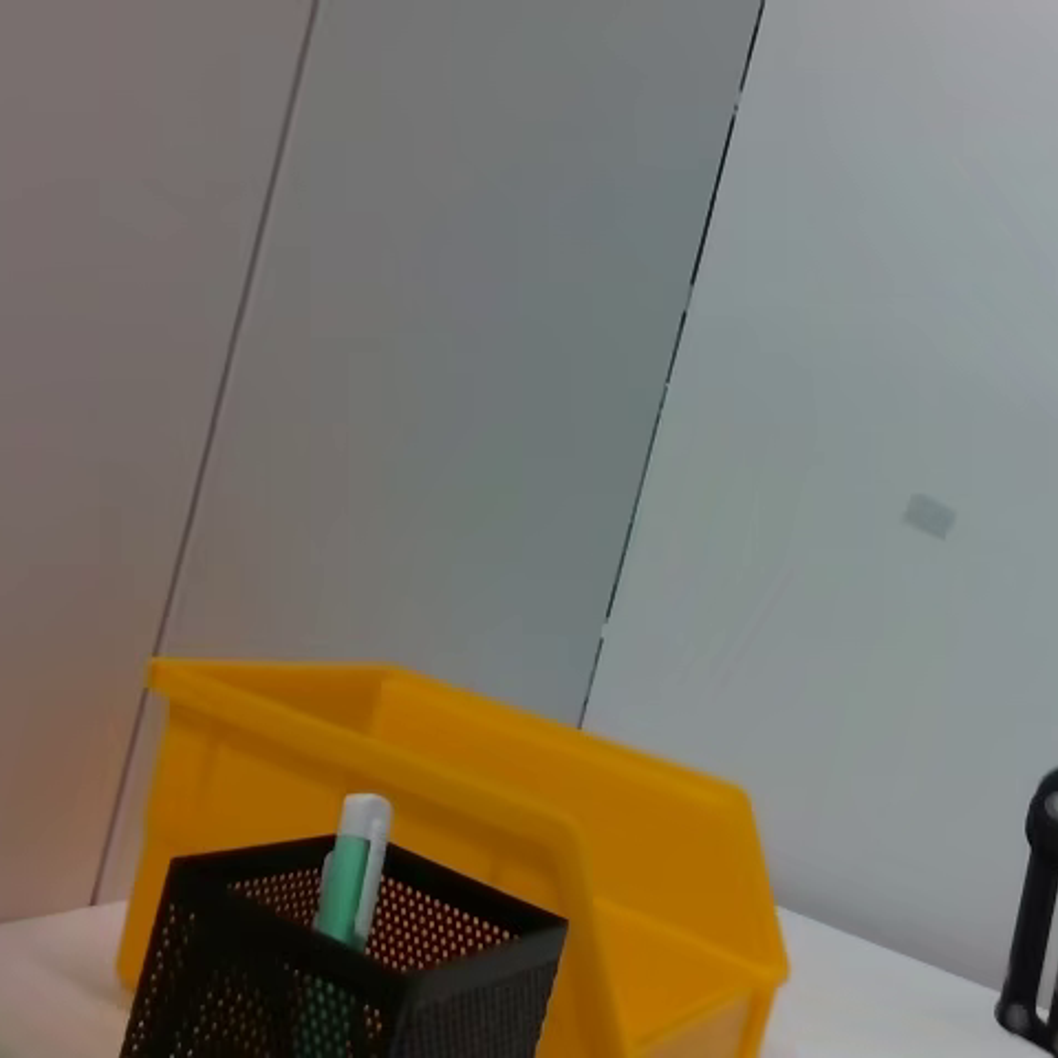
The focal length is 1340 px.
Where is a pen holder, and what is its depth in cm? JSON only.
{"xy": [455, 970], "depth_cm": 29.9}
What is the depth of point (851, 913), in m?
0.871
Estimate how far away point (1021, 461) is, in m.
0.865
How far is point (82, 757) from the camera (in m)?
0.543
